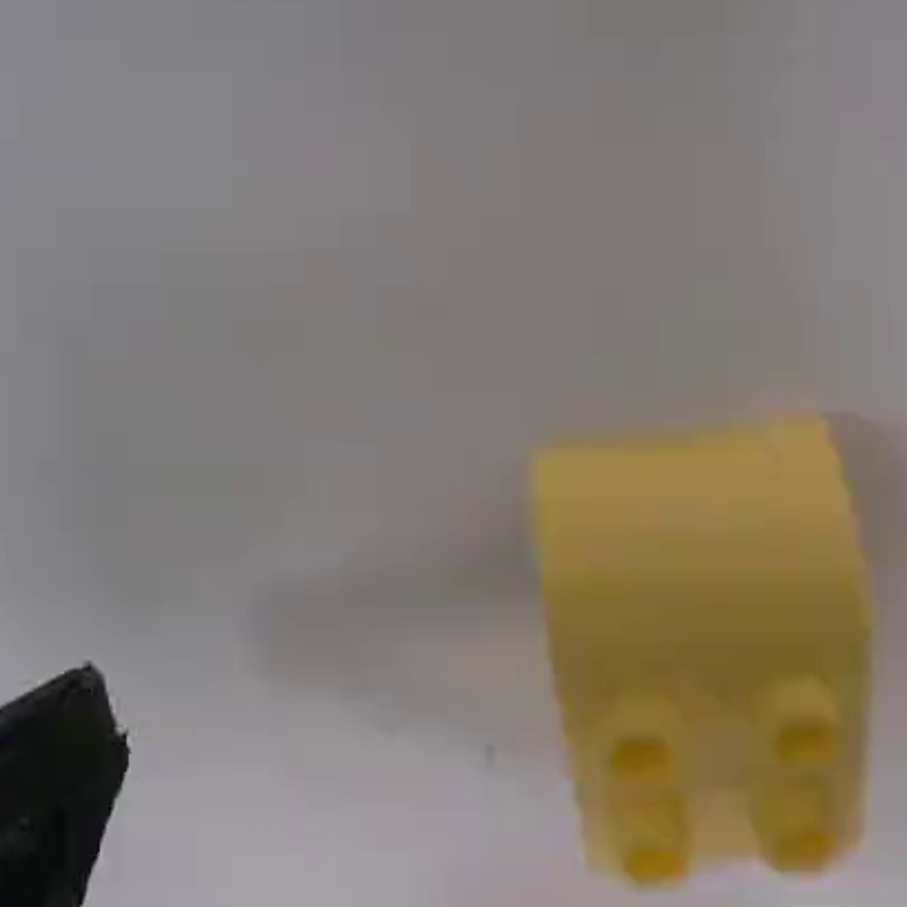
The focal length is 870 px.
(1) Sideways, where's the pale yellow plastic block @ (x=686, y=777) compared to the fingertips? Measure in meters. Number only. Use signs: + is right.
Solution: 0.014
